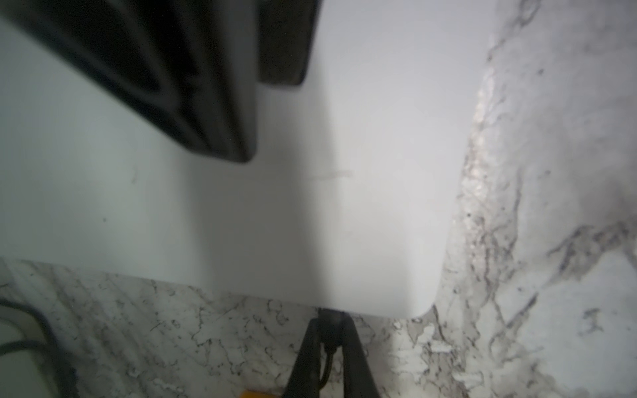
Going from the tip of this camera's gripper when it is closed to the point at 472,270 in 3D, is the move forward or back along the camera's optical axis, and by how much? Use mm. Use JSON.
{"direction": "back", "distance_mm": 19}

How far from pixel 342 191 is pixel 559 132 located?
0.061 meters

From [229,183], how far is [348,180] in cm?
3.7

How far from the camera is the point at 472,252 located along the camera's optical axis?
7.4 centimetres

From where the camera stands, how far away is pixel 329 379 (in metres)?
0.062

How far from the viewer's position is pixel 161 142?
2.74 inches

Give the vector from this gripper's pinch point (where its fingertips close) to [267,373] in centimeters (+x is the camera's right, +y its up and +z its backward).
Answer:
(-2.8, -2.6, -1.1)

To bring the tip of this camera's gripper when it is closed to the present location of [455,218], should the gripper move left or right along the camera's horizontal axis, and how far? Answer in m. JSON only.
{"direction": "right", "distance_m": 0.042}

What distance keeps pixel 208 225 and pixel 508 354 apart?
11.8 centimetres

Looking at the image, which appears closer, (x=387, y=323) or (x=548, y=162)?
(x=548, y=162)

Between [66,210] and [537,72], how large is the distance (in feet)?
0.519

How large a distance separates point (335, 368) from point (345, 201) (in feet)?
0.244

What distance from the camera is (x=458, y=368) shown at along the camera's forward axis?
3.49 inches

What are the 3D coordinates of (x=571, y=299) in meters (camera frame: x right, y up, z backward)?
(0.082, -0.030, -0.074)

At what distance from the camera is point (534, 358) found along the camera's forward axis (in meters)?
0.082

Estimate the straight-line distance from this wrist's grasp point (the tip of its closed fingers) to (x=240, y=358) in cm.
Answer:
4.6

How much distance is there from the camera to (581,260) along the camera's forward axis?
0.229 feet

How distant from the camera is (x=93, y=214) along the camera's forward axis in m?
0.082

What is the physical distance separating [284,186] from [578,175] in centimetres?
8.5

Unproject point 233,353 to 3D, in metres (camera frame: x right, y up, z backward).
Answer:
(-0.044, -0.067, -0.106)

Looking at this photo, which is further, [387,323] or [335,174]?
[387,323]

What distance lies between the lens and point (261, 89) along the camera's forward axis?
6.1 centimetres

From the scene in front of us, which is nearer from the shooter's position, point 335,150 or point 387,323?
point 335,150

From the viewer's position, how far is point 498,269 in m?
0.075

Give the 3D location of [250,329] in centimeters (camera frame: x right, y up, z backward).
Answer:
(-3.3, -5.3, -9.9)
